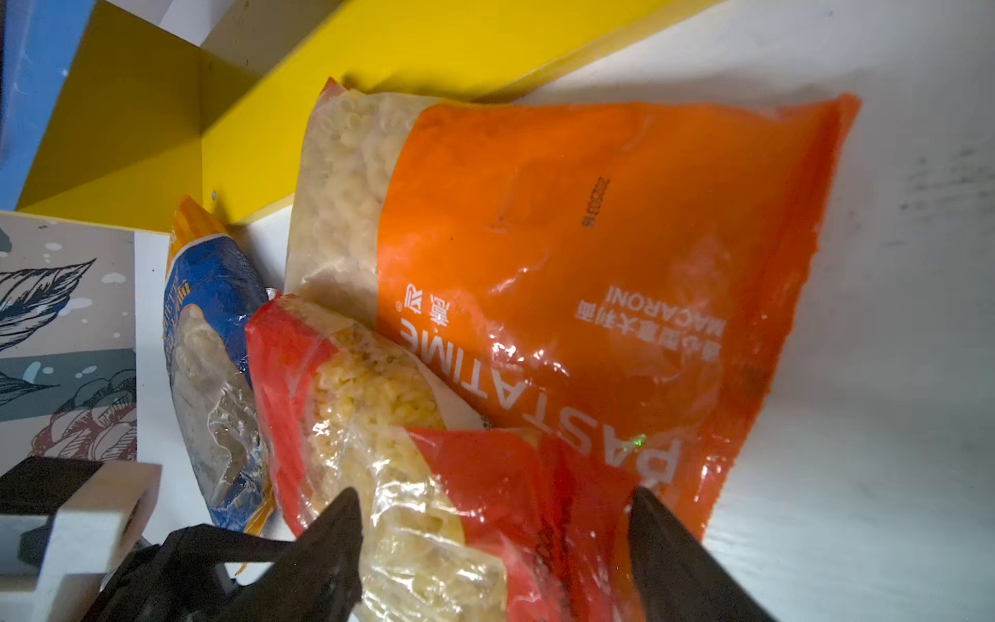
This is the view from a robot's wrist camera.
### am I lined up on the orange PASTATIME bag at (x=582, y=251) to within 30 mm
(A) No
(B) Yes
A

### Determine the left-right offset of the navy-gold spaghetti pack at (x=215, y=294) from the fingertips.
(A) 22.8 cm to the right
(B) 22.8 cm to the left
B

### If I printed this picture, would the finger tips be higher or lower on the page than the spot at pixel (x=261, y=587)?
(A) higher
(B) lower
A

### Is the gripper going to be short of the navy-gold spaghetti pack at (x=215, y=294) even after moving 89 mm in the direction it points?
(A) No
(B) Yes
B

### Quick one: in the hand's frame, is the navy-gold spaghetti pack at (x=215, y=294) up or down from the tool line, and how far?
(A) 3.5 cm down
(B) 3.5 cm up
A

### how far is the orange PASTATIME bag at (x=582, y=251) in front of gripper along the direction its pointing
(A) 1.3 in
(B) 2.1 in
B

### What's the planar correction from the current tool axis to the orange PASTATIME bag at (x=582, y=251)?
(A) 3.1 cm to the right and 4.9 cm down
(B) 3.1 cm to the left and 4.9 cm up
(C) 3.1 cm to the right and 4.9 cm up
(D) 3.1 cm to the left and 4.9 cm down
C

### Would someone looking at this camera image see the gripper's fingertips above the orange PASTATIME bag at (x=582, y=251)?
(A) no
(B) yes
A

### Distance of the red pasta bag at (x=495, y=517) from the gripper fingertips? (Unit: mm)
5 mm

